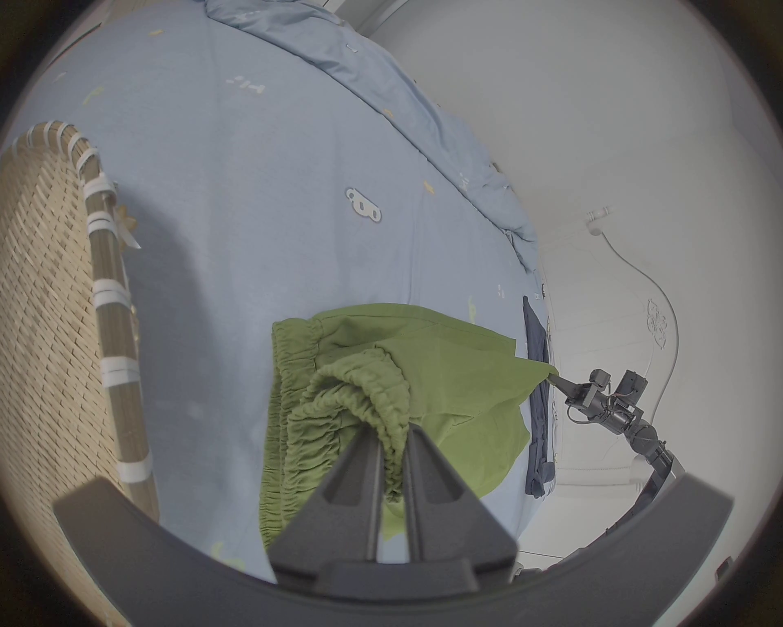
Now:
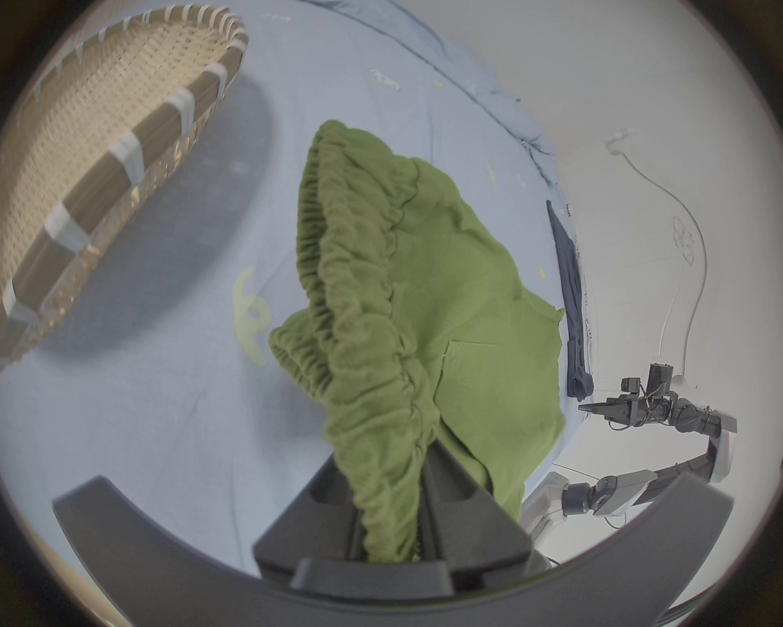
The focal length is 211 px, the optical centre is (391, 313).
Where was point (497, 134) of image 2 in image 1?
[483, 236]
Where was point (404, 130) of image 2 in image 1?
[376, 302]
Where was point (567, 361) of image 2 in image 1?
[528, 463]
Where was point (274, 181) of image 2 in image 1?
[217, 453]
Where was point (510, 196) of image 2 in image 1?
[487, 325]
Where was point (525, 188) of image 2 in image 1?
[504, 298]
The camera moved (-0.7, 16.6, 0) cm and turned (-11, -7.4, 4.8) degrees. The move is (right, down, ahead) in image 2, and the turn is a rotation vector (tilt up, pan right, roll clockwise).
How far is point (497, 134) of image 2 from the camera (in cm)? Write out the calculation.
Same point in image 1: (483, 236)
Lens distortion: too large to triangulate
Depth by eye ≈ 41.6 cm
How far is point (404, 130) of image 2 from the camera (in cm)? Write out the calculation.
Same point in image 1: (376, 302)
Lens distortion: too large to triangulate
Depth by eye ≈ 20.1 cm
